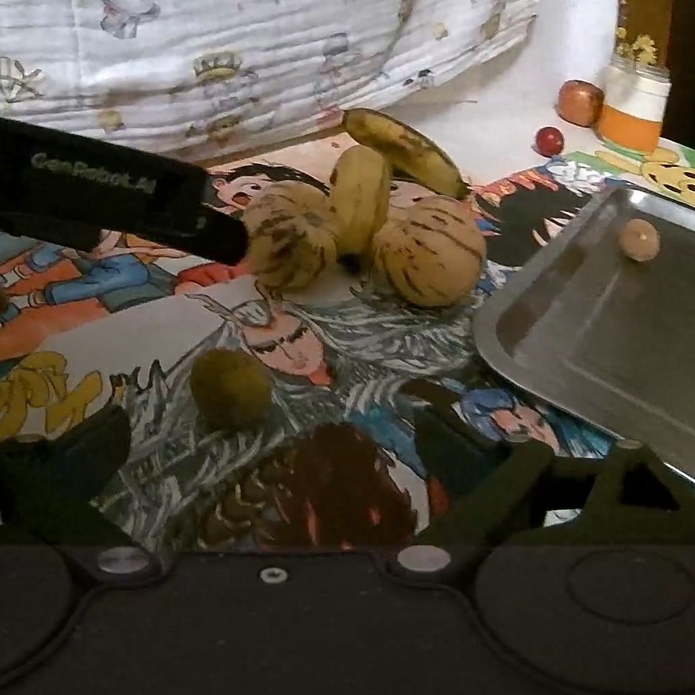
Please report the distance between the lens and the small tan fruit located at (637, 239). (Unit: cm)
~26.9 cm

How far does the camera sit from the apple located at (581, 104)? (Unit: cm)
~53.8 cm

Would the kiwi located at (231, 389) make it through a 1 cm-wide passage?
No

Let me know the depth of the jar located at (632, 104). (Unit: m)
~0.454 m

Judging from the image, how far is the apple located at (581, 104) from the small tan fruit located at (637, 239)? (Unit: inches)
~14.6 in

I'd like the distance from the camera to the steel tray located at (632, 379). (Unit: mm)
~194 mm

